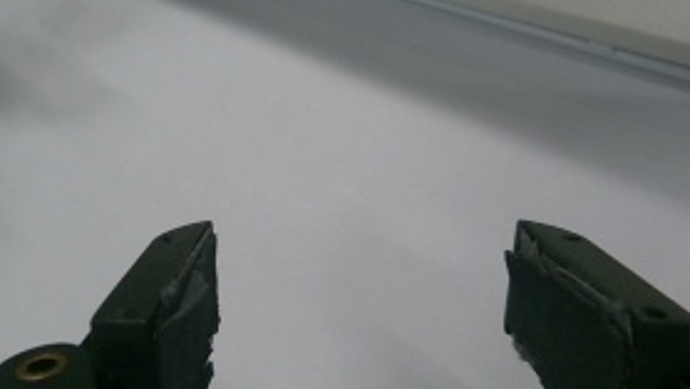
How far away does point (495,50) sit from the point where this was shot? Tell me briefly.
In camera coordinates, point (495,50) has a depth of 225mm.
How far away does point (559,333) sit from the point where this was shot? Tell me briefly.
In camera coordinates, point (559,333) has a depth of 85mm.
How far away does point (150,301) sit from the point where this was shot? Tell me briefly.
In camera coordinates, point (150,301) has a depth of 71mm.
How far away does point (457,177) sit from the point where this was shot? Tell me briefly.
In camera coordinates, point (457,177) has a depth of 196mm.
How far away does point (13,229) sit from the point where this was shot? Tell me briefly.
In camera coordinates, point (13,229) has a depth of 253mm.
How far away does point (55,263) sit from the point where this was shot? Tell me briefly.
In camera coordinates, point (55,263) has a depth of 231mm.
